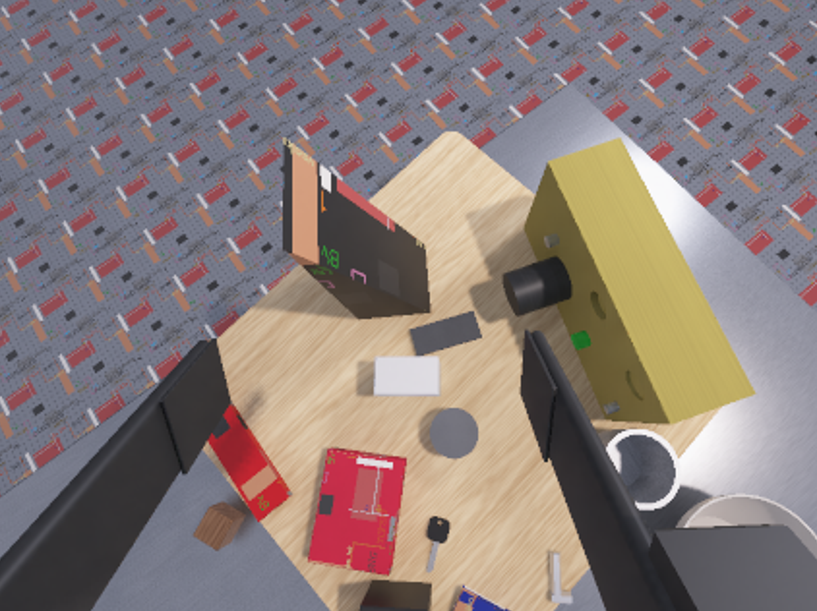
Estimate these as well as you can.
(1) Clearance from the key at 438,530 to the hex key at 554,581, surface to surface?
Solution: 9 centimetres
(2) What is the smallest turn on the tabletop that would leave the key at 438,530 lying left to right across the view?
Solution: 75°
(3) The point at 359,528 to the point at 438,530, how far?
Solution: 7 centimetres
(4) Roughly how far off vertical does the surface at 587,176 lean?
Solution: 90°
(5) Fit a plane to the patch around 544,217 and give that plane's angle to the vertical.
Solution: 0°
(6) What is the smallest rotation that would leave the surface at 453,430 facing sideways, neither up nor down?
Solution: 90°
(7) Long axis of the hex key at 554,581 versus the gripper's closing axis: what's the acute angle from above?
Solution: 86°
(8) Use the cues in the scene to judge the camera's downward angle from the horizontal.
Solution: 75°
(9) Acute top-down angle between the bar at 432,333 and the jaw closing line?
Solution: 14°
